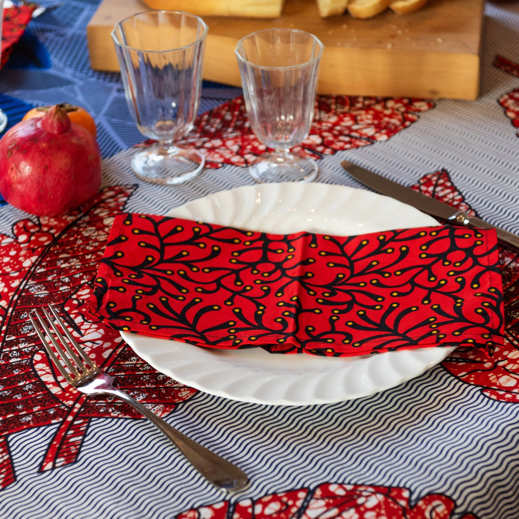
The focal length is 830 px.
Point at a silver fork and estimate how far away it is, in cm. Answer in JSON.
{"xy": [104, 384], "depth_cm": 57.4}
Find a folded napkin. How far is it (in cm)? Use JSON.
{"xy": [300, 288], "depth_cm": 61.2}
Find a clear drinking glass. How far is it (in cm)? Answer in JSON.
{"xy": [163, 89], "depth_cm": 73.3}
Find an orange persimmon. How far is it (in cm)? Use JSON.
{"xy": [71, 113], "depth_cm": 77.5}
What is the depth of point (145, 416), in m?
0.556
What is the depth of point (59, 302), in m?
0.652
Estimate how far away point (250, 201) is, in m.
0.690
